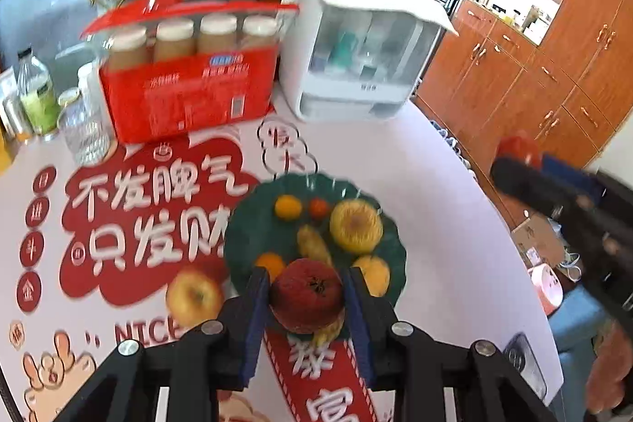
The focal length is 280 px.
**If an ultrasonic sensor beside the lens pinged both, which echo would return last: the dark red pomegranate or the small red fruit at 319,207?**
the small red fruit

**Suppose the dark red pomegranate were placed in the small red fruit at 319,207's spot. Would it appear smaller in the camera image than it does now?**
yes

